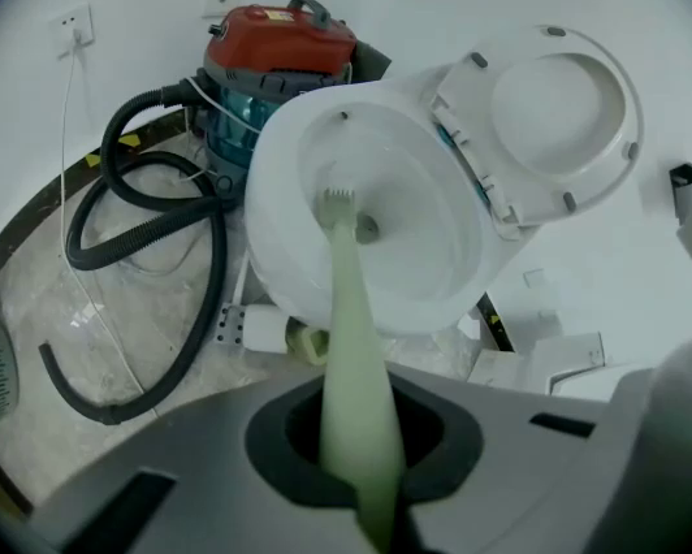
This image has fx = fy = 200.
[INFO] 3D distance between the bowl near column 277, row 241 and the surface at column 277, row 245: 4 millimetres
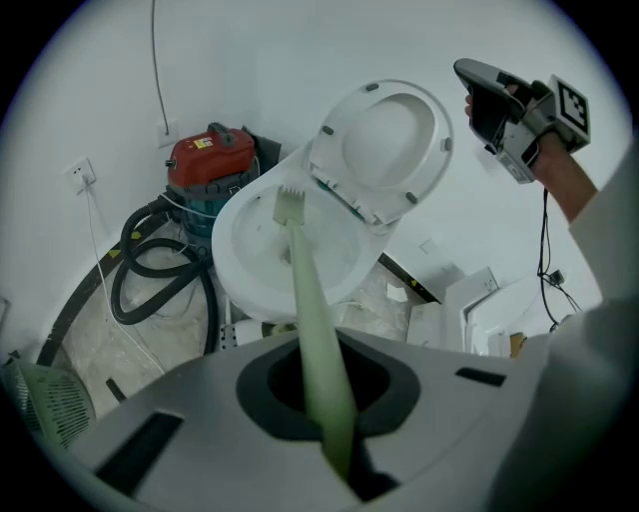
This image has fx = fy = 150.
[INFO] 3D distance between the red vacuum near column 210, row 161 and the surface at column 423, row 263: 1239 millimetres
